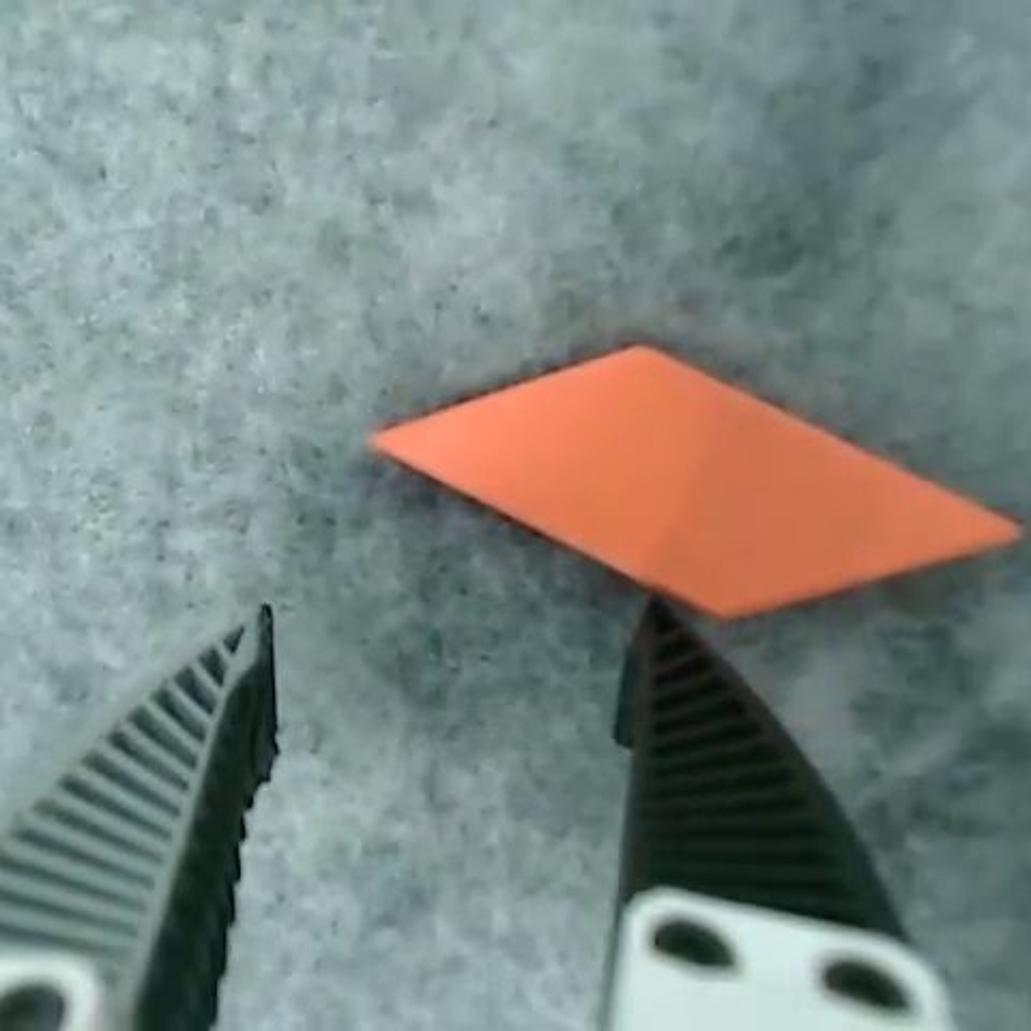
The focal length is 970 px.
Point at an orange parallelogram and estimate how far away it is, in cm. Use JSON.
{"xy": [709, 495], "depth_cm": 11.6}
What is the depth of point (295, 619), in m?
0.131
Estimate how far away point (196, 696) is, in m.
0.109
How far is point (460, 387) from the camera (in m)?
0.125
